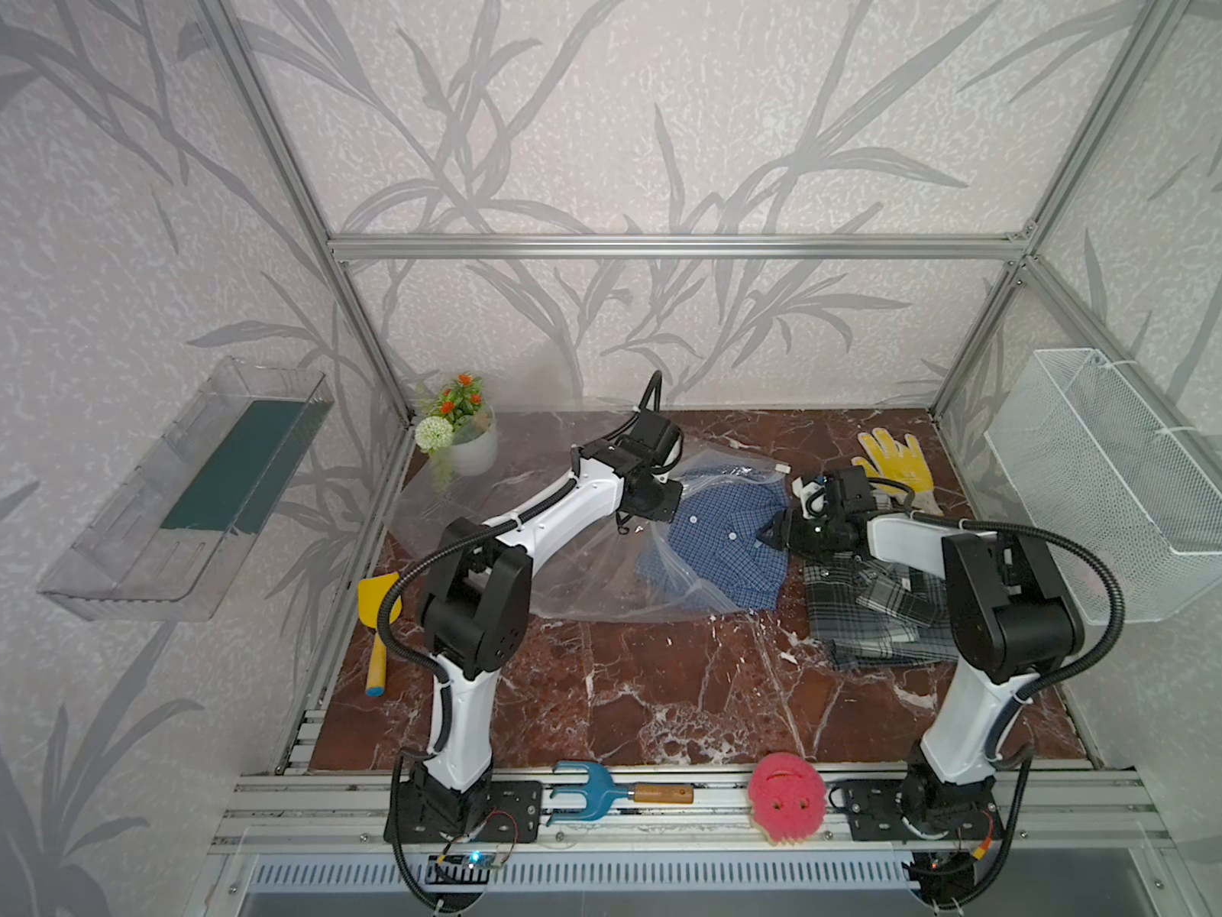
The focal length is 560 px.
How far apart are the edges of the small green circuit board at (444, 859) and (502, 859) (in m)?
0.075
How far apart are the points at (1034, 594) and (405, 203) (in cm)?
101.7
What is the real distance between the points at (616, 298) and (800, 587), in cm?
62.2
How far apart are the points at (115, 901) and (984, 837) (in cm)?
100.9
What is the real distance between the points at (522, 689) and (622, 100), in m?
0.882
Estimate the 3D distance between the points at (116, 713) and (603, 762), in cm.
56.4
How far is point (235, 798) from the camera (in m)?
0.768
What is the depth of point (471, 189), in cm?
90.5
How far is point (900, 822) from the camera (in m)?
0.738
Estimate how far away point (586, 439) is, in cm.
117.6
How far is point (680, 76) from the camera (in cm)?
78.7
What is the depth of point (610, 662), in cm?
88.1
